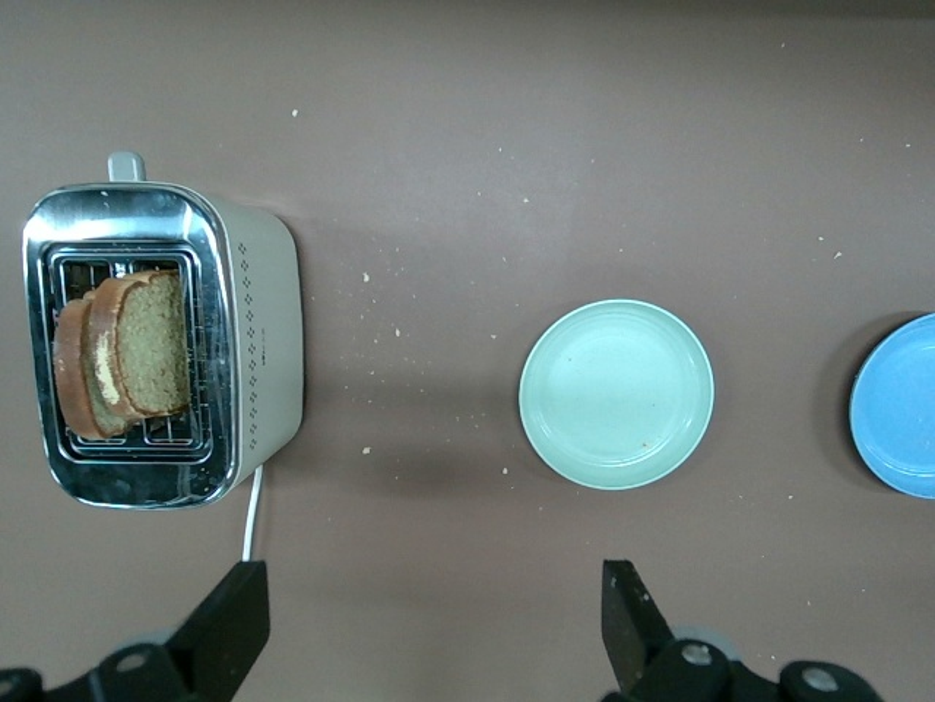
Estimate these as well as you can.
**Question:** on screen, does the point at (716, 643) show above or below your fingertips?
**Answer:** below

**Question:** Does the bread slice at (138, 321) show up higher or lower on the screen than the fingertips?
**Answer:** higher

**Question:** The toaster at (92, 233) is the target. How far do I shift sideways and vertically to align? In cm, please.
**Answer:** left by 26.5cm, up by 13.0cm

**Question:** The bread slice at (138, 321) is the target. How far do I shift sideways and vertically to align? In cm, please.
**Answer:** left by 22.2cm, up by 6.7cm

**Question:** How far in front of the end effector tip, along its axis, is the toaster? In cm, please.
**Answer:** 25.4cm

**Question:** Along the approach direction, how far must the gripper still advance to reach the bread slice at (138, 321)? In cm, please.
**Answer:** 23.3cm

